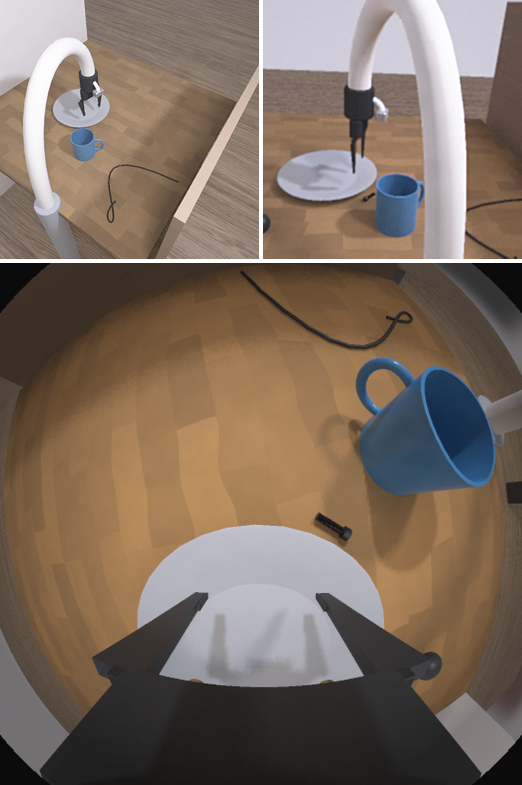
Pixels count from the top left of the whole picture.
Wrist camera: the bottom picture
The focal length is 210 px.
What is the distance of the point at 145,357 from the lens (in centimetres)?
18.0

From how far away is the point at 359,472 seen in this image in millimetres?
184

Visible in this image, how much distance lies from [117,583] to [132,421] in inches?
7.36

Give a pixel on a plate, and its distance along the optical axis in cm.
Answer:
(260, 607), 18.9 cm

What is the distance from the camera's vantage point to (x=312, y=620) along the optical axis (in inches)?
7.44

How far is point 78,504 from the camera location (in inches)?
7.56

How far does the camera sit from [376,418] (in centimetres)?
14.6

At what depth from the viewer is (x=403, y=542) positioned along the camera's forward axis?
0.19 metres

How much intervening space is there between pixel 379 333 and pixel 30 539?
2.069ft

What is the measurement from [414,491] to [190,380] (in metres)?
0.25

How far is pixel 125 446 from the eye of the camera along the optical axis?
0.19 meters

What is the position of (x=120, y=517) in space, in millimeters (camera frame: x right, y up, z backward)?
(-152, 8, -191)

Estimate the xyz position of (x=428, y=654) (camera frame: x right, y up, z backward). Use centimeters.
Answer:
(22.7, -17.7, -17.9)

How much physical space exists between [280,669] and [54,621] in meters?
0.38

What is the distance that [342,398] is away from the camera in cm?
18.0

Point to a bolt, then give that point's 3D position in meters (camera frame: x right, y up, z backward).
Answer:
(334,527), at (0.066, -0.003, -0.178)

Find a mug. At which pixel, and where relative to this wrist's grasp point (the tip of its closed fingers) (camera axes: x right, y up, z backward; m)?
(412, 437), offset (0.098, 0.106, 0.033)

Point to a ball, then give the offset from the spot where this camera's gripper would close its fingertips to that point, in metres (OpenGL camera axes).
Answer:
(433, 667), offset (0.222, -0.136, -0.022)
